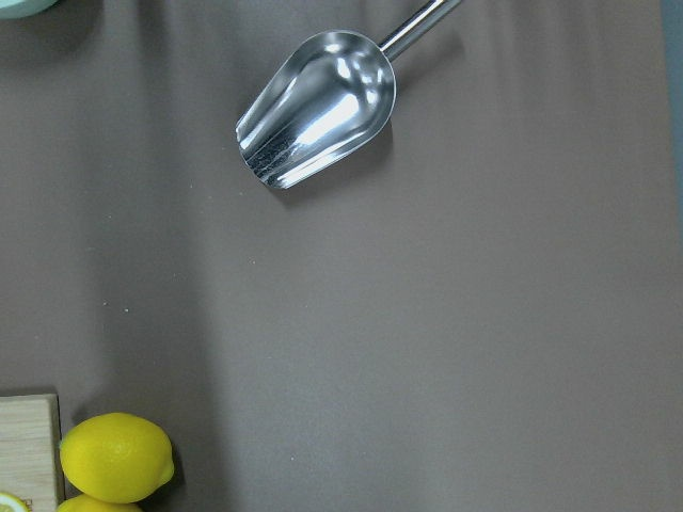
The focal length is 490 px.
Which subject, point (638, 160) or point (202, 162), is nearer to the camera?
point (202, 162)

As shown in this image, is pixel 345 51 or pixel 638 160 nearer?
pixel 345 51

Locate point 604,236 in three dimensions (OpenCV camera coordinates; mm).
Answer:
(245, -17, 461)

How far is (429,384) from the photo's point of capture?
0.45 m

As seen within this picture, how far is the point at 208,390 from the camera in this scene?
0.43 metres

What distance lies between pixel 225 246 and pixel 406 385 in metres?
0.20

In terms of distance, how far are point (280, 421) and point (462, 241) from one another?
231 mm

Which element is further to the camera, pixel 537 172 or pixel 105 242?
pixel 537 172

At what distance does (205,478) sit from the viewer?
43.5 cm

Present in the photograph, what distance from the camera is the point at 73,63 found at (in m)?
0.43

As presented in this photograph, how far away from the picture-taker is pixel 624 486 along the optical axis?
0.46m

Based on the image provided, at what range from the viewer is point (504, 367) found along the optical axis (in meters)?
0.46

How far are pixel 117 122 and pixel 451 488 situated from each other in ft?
1.45

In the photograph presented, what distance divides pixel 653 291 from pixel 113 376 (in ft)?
1.64

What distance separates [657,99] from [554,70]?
0.10 meters

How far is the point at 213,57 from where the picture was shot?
43.5 cm

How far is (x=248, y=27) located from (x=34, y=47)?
184 millimetres

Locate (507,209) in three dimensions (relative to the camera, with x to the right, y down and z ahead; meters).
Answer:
(0.151, -0.041, 0.454)

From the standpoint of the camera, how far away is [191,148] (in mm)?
434

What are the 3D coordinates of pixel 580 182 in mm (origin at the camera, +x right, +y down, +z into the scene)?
(221, -67, 459)

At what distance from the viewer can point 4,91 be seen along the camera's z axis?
422mm
